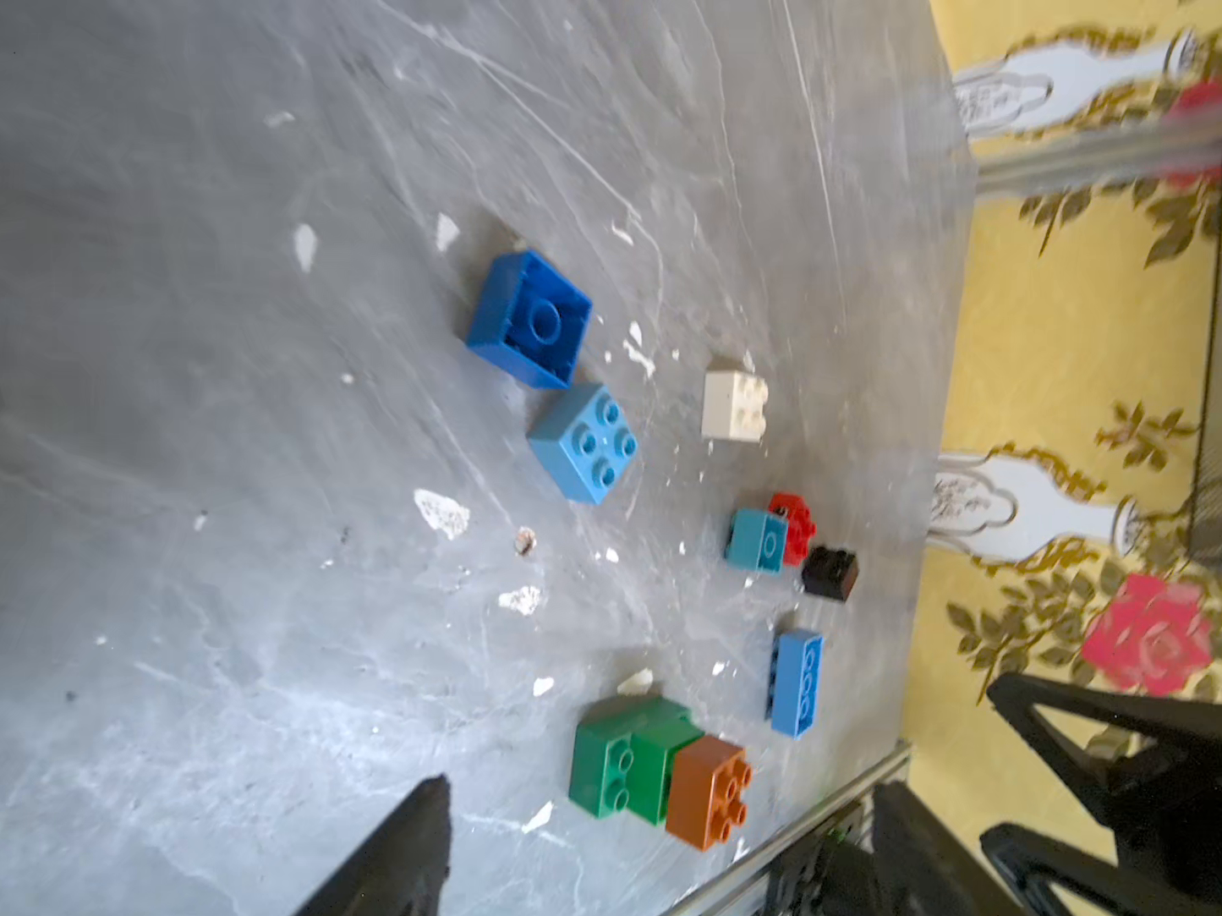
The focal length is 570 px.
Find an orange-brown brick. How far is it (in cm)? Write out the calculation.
Location: (712, 773)
Opposite edges: (671, 788), (740, 797)
Span in the image = sqrt((740 - 671)**2 + (797 - 788)**2) = 70 px
True span ~ 2.9 cm
Distance = focal length * true span / span in the image = 570 * 2.9 / 70 = 23.6 cm
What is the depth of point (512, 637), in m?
0.22
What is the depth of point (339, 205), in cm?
15.5
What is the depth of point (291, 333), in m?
0.15
